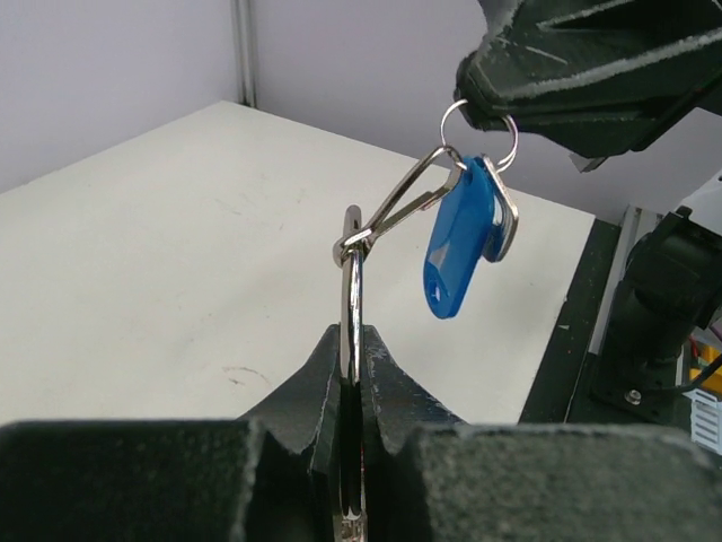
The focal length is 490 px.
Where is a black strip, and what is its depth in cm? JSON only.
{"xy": [553, 386], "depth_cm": 46.5}
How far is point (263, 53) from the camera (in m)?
0.906
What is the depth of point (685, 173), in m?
0.676
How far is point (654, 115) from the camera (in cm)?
15.6
